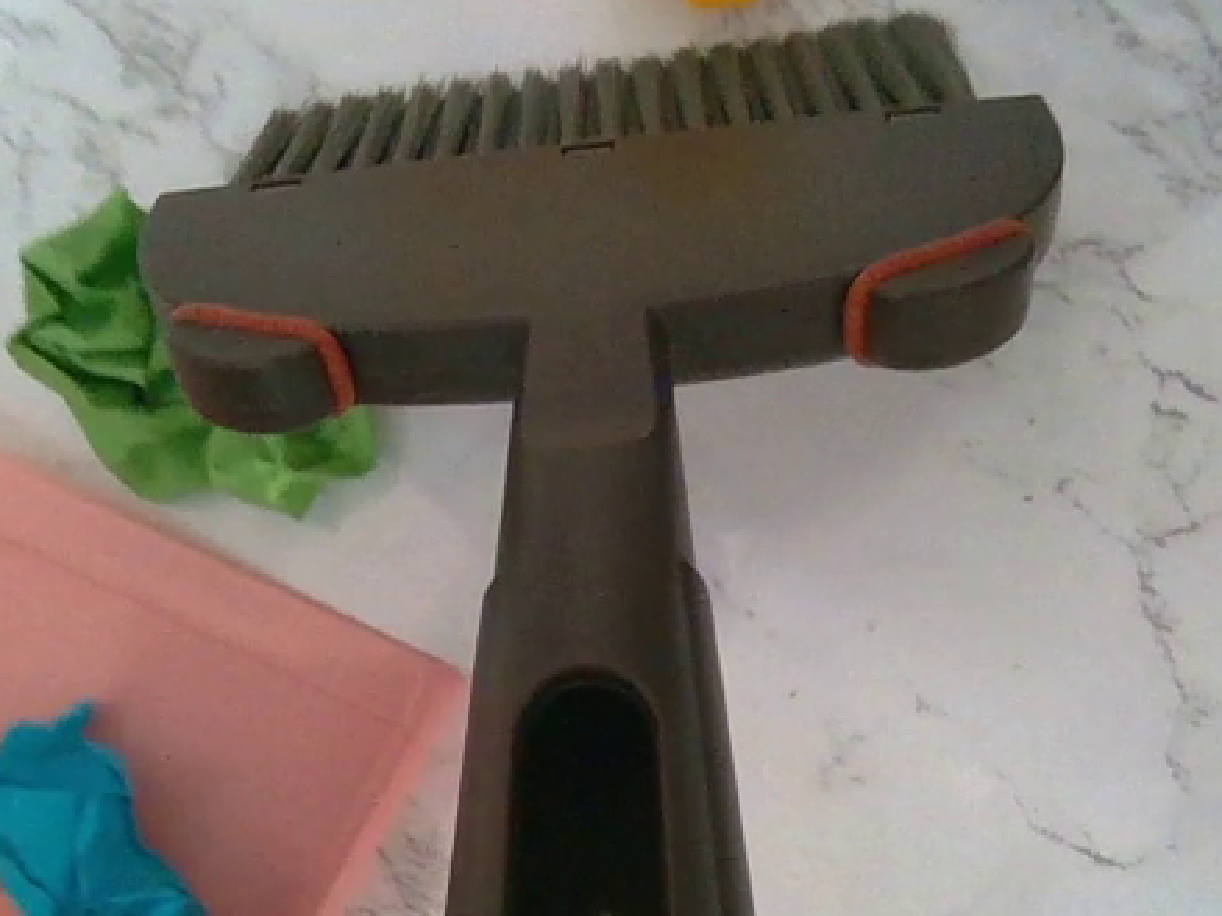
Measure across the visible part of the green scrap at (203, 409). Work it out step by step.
Physical size ≈ 7.1 cm
Edges: (26, 248), (310, 507)
Apparent size = √((310 − 26)² + (507 − 248)²) = 384 px
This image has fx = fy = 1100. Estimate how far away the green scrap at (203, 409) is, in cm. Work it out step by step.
Distance = focal length × physical size ÷ apparent size = 1100 × 7.1 ÷ 384 = 20.3 cm
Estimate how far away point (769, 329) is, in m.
0.147
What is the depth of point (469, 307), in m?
0.146
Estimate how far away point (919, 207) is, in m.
0.148
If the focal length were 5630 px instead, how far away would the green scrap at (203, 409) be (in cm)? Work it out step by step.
Distance = focal length × physical size ÷ apparent size = 5630 × 7.1 ÷ 384 = 104.1 cm
